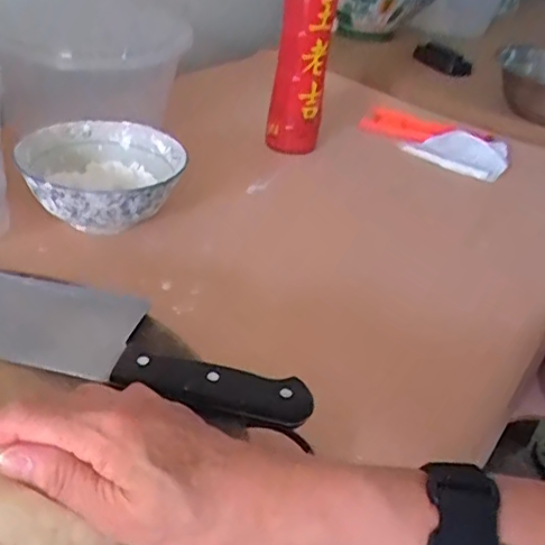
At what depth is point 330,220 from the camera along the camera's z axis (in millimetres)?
1113

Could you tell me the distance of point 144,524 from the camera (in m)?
0.251

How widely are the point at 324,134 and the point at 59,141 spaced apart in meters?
0.468

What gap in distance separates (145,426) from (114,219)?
31.2cm

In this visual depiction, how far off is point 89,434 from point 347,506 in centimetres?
10.6

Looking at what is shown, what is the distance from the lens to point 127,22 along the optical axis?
28.66 inches

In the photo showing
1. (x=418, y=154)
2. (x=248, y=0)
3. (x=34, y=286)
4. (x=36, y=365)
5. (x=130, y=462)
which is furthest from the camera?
(x=248, y=0)

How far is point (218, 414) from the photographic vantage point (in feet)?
1.193

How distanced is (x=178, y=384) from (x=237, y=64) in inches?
32.82

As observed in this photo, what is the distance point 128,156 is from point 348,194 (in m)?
0.480

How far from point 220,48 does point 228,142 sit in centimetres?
30.7

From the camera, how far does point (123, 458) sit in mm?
256

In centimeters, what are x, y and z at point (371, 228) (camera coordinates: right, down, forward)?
(16.1, -7.2, 109.1)

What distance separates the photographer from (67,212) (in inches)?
21.32

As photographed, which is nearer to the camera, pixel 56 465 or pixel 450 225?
pixel 56 465

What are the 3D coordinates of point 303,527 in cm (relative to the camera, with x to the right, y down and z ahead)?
(1.2, 10.0, 25.8)

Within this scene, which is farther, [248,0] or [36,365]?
[248,0]

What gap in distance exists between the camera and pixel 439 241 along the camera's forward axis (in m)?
1.065

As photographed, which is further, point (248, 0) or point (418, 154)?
point (248, 0)

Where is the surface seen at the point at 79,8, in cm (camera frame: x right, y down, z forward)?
(-22.3, -30.5, 75.3)

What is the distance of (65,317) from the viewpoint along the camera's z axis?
40.5 cm

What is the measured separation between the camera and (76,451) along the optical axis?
26.1cm

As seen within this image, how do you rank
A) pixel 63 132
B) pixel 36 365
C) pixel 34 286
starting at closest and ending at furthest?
pixel 36 365, pixel 34 286, pixel 63 132
